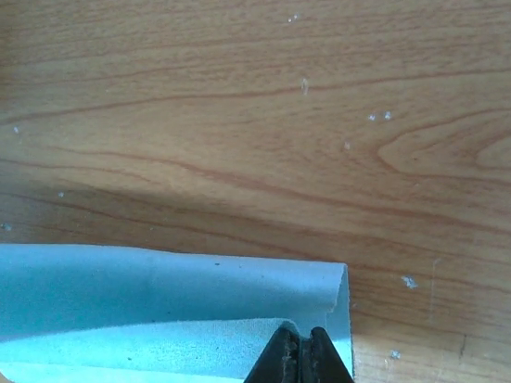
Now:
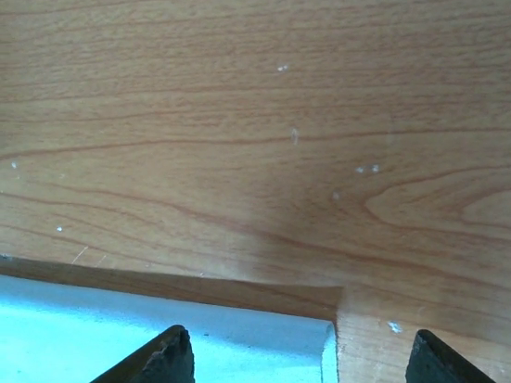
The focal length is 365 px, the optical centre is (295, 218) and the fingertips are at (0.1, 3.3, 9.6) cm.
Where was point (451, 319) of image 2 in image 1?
[468, 270]
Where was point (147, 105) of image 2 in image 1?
[155, 61]
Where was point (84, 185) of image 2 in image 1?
[88, 147]
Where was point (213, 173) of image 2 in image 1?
[221, 128]
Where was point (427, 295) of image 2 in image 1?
[442, 246]
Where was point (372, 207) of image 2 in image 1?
[384, 155]
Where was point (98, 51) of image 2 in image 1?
[106, 9]
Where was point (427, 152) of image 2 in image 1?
[440, 96]
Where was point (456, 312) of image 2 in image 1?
[474, 262]
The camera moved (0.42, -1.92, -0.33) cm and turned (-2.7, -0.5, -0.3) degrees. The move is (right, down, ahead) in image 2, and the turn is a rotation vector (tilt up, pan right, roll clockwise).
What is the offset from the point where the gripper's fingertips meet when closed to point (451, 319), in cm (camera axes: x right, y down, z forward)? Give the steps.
Same point in image 1: (468, 270)
Lens distortion: small
Corrected for the turn = (468, 270) rotated by (2.7, 0.5, 0.3) degrees = (471, 254)
Shift in y = 254 - 319 = -65 px
Pixels from centre = 254 - 218 = 36 px
Depth = (focal length * move down - pixels from centre * move ahead) / shift = (365 * (-1.92) - 36 * (-0.33)) / (-65) = (-700.8 - (-11.88)) / (-65) = -688.92 / (-65) = 10.6 cm
Right of the camera = (x - centre x) * depth / focal length = (451 - 295) * 10.6 / 365 = 4.5 cm
Down from the camera = (y - centre y) * depth / focal length = (319 - 218) * 10.6 / 365 = 2.9 cm
Offset = (right, down, depth) - fingertips = (4.5, 2.9, 10.6) - (0.1, 3.3, 9.6) = (4.4, -0.4, 1.0) cm
Between the fingers? maybe
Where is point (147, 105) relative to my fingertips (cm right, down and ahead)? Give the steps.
Same point in image 1: (155, 61)
Lens distortion: small
Corrected for the turn = (155, 61) rotated by (2.7, 0.5, 0.3) degrees = (157, 40)
Shift in y = 40 - 105 = -65 px
Pixels from centre = 40 - 218 = -178 px
Depth = (focal length * move down - pixels from centre * move ahead) / shift = (365 * (-1.92) - (-178) * (-0.33)) / (-65) = (-700.8 - 58.74) / (-65) = -759.54 / (-65) = 11.7 cm
Right of the camera = (x - centre x) * depth / focal length = (147 - 295) * 11.7 / 365 = -4.7 cm
Down from the camera = (y - centre y) * depth / focal length = (105 - 218) * 11.7 / 365 = -3.6 cm
Offset = (right, down, depth) - fingertips = (-4.7, -3.6, 11.7) - (0.1, 3.3, 9.6) = (-4.8, -6.9, 2.1) cm
Between the fingers? no
